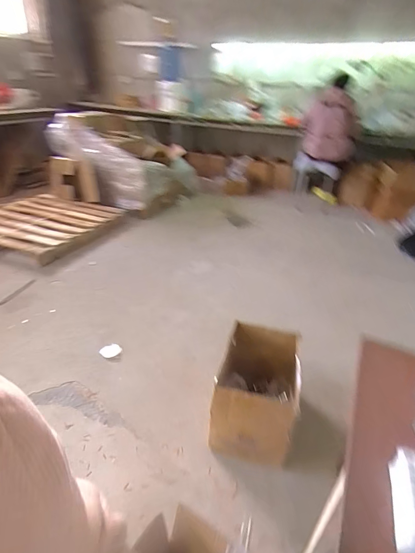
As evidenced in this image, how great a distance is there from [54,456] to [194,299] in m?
1.772

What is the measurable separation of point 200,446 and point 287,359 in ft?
1.501

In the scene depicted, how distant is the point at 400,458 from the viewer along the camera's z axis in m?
0.412

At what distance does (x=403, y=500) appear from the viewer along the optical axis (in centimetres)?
37.5

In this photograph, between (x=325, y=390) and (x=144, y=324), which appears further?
(x=144, y=324)

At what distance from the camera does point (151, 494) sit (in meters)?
1.062

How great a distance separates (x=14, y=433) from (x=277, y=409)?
3.122 feet

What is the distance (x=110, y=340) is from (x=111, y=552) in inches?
55.25

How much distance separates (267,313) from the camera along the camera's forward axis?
73.00 inches

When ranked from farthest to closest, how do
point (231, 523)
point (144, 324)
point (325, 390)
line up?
point (144, 324)
point (325, 390)
point (231, 523)

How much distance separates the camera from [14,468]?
189 mm

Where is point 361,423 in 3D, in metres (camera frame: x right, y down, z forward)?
(0.243, 0.232, 0.518)

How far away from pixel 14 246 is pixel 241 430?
207.6cm

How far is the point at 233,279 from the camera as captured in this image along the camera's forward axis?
2158 millimetres

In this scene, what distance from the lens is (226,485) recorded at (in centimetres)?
107.1

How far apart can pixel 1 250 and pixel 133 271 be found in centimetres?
99.1

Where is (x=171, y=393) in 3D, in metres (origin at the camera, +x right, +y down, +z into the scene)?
(-0.151, 0.489, 1.370)

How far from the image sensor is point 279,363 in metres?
1.302

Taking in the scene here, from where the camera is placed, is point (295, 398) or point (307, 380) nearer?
point (295, 398)

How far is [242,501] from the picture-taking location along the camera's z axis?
103.2 centimetres

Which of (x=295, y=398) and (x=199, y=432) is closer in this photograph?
(x=295, y=398)

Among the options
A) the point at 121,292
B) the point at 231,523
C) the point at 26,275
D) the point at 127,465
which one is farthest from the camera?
the point at 26,275

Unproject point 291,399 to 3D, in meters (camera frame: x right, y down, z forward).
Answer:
(0.265, 0.387, 1.033)
